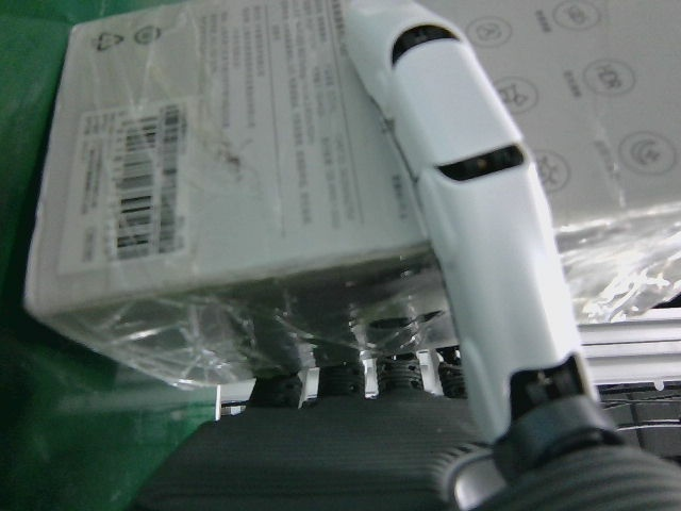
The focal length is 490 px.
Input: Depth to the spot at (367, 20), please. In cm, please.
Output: 9 centimeters
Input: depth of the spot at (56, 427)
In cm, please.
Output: 14 centimeters
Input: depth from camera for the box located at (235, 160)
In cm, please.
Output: 10 centimeters
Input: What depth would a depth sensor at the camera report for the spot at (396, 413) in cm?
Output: 11 centimeters
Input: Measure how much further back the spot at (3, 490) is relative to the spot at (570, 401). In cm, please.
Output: 5 centimeters
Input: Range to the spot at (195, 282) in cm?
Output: 9 centimeters
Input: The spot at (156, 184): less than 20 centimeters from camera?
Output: yes
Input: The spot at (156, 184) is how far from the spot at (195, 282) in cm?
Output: 2 centimeters
